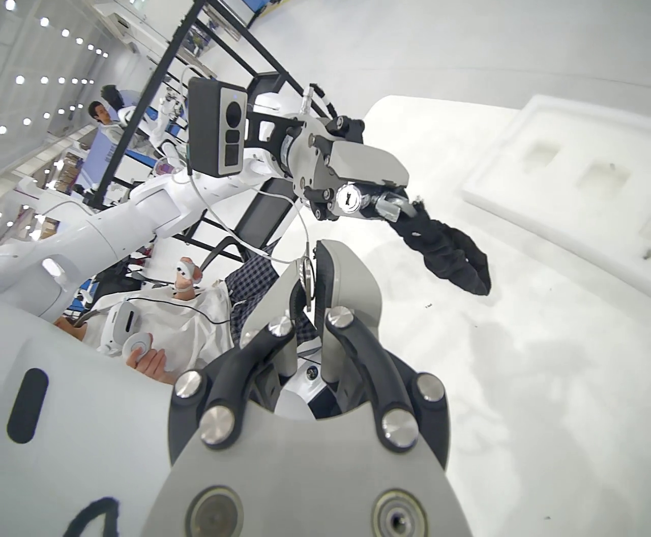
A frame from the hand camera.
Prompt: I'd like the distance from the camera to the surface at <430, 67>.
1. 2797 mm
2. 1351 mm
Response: 2

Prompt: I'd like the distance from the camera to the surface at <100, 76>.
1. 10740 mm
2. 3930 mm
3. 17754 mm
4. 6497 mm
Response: 2

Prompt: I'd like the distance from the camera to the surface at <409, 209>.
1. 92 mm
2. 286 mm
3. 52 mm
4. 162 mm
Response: 4

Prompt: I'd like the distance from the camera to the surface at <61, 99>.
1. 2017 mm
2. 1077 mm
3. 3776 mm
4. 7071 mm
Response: 3

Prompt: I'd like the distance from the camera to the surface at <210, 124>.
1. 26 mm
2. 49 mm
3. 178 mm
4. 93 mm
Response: 3

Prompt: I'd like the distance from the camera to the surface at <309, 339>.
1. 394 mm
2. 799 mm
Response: 2

